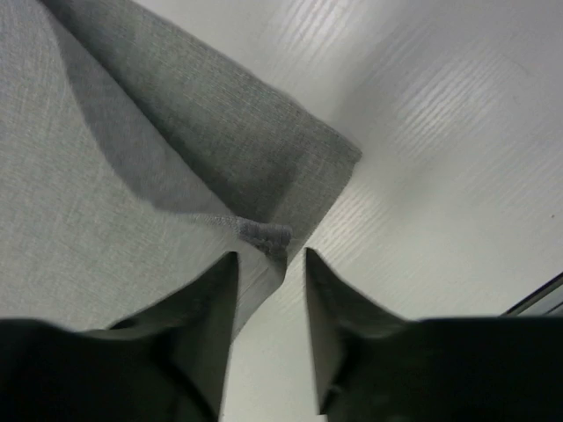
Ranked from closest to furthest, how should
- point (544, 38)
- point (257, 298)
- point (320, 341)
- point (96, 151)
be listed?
1. point (320, 341)
2. point (544, 38)
3. point (96, 151)
4. point (257, 298)

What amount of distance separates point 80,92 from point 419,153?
19.3 centimetres

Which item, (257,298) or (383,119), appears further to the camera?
(257,298)

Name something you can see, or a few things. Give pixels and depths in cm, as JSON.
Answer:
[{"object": "desk", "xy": [457, 132], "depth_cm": 18.2}]

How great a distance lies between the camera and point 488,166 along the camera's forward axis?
0.19 m

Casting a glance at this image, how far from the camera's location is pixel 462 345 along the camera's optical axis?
0.03m

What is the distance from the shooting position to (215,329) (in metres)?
0.10

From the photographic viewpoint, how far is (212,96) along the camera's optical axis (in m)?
0.19

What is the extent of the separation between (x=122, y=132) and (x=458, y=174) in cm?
19.2

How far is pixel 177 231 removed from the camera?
0.23m

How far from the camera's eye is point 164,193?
0.21m

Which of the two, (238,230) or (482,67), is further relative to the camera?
(238,230)

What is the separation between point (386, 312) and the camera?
3.27 inches

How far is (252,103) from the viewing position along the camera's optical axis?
0.624 ft

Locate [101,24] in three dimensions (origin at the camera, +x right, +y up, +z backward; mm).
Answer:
(-96, 100, -182)

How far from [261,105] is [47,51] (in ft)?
0.40

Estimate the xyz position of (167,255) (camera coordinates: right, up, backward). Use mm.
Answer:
(-78, -28, -235)

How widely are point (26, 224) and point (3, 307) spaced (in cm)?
8.8
